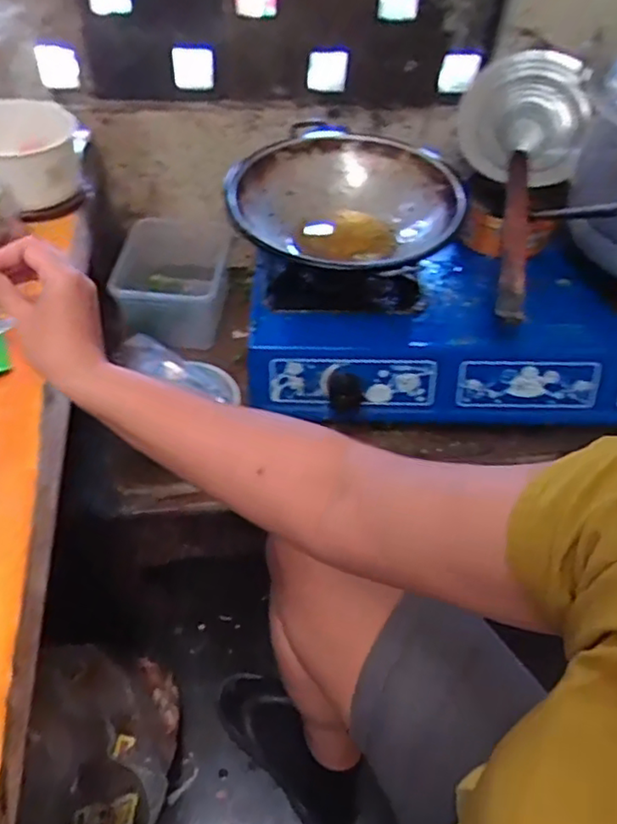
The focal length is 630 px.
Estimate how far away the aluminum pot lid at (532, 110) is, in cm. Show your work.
Opposite edges: (532, 49), (532, 188)
True size: about 19.8 cm
Apparent size = 188 - 49 = 139 px
Distance from the camera = focal length * true size / apparent size = 630 * 19.8 / 139 = 89.7 cm
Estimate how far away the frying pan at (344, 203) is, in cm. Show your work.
Opposite edges: (223, 183), (464, 215)
True size: about 33.1 cm
Apparent size = sqrt((464 - 223)^2 + (215 - 183)^2) = 243 px
Distance from the camera = focal length * true size / apparent size = 630 * 33.1 / 243 = 85.8 cm
